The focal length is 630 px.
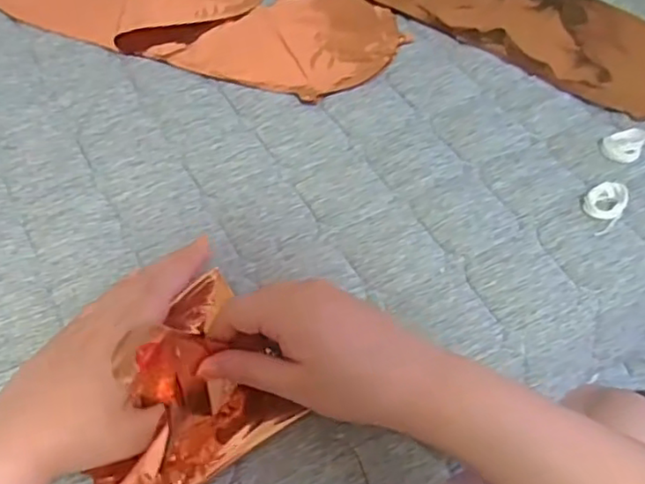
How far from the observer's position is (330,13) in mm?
586

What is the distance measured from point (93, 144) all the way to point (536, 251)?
35.2 cm

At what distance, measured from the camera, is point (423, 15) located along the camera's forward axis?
597 millimetres

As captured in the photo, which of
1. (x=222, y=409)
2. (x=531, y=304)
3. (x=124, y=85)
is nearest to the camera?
(x=222, y=409)

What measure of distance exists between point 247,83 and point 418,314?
0.254 metres

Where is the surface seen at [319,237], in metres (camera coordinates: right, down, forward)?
(-0.003, -0.003, 0.461)

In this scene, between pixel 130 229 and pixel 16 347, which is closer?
pixel 16 347

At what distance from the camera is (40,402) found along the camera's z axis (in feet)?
1.125

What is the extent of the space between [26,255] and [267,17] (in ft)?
1.002

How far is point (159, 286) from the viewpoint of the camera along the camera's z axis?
14.67 inches

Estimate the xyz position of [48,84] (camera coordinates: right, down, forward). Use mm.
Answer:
(-243, -140, 539)

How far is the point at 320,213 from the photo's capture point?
1.555 feet

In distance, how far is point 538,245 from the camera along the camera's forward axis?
1.525ft

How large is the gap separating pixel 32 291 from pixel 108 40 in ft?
0.854

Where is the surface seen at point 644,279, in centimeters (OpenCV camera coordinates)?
(22.2, 2.7, 45.7)

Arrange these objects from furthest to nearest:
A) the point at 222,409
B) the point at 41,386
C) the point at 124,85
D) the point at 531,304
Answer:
the point at 124,85 → the point at 531,304 → the point at 222,409 → the point at 41,386

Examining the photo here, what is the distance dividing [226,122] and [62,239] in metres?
0.163

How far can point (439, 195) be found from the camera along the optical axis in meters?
0.482

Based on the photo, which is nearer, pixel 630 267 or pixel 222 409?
pixel 222 409

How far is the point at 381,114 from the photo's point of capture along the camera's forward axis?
0.528m

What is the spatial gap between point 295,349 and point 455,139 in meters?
0.250

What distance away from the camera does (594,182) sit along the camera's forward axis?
0.493 meters

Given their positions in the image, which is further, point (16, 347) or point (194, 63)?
point (194, 63)
